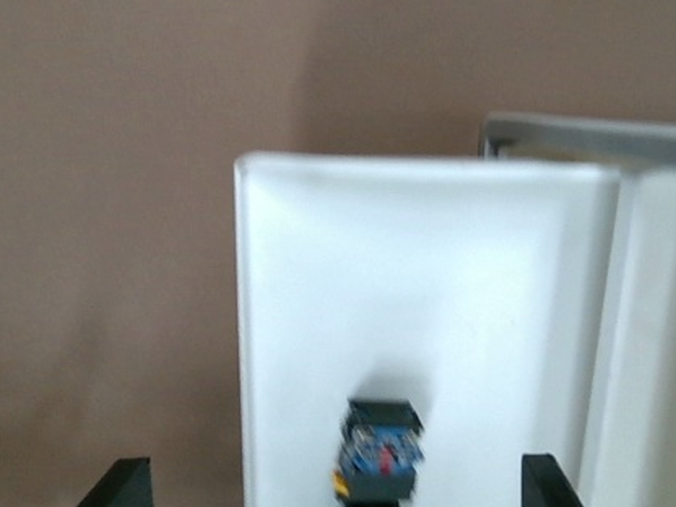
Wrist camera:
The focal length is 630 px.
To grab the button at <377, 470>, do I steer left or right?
Right, that's it.

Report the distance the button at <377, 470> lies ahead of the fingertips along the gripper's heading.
Close to 11.9cm.

